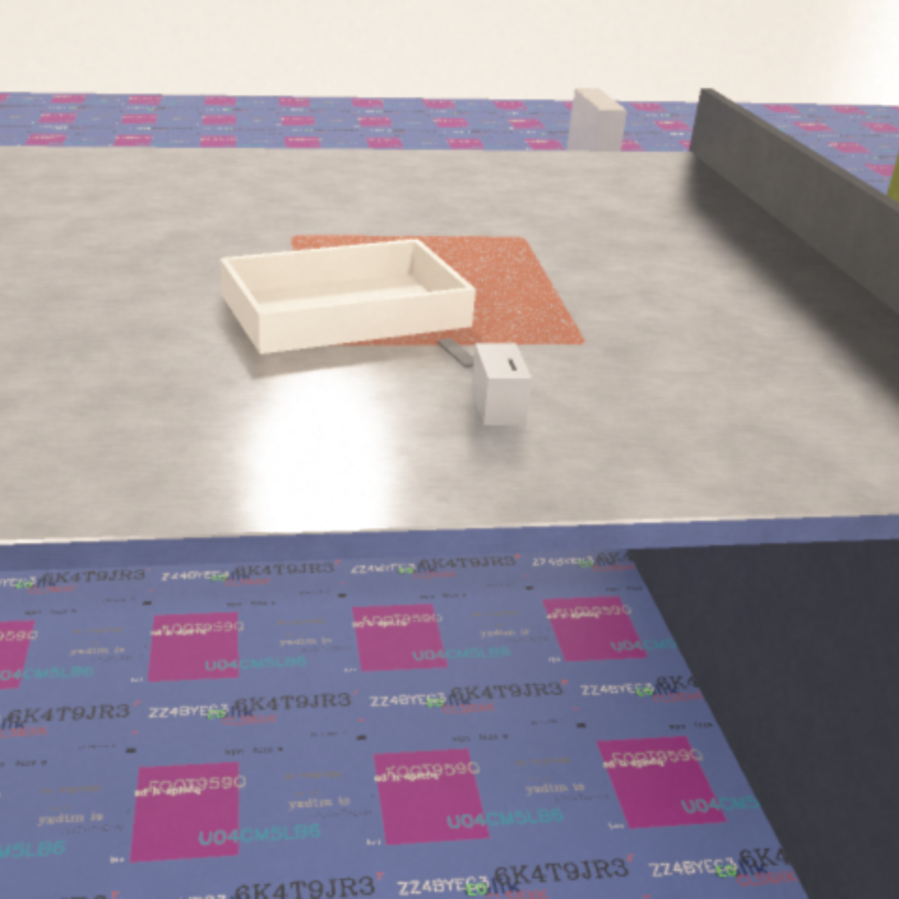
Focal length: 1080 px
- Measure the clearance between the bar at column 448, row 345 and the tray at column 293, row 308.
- Approx. 2.7cm.
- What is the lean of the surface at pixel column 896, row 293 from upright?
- Approx. 0 degrees.
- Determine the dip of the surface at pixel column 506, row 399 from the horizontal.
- Approx. 90 degrees.
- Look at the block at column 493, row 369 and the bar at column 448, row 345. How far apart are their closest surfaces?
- Approx. 4.4cm.
